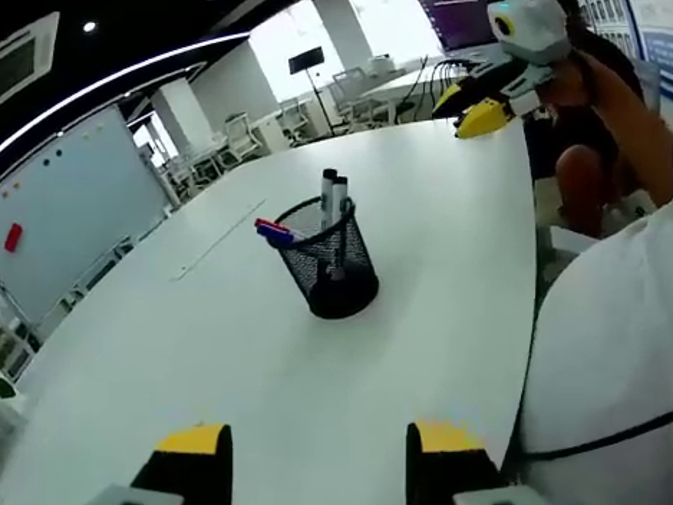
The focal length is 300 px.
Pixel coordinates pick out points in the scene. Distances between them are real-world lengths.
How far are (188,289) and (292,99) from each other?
5104mm

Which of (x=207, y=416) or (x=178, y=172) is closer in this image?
(x=207, y=416)

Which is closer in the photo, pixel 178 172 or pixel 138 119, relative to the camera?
pixel 178 172

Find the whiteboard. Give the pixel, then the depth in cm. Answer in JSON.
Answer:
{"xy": [62, 211], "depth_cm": 86.3}

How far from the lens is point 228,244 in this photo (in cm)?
57.3

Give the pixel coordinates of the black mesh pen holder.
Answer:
[332, 264]

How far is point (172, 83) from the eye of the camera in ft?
17.068

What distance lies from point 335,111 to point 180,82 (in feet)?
12.399

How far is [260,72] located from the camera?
500.1 cm

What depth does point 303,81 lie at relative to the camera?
488.1cm

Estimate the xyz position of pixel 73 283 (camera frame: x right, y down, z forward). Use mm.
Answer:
(-1104, 99, 918)

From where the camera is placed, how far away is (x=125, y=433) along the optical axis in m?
0.249

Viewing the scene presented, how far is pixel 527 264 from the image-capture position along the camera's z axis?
0.869 feet

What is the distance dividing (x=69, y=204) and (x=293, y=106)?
13.917ft

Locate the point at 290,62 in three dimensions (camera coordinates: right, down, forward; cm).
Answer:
(-66.2, -301.1, 405.6)

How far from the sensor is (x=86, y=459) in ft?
0.724

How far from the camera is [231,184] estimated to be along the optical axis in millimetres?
1028

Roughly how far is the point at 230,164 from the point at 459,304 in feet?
14.177

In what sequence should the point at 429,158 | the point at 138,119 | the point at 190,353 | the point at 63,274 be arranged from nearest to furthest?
the point at 190,353 < the point at 429,158 < the point at 63,274 < the point at 138,119
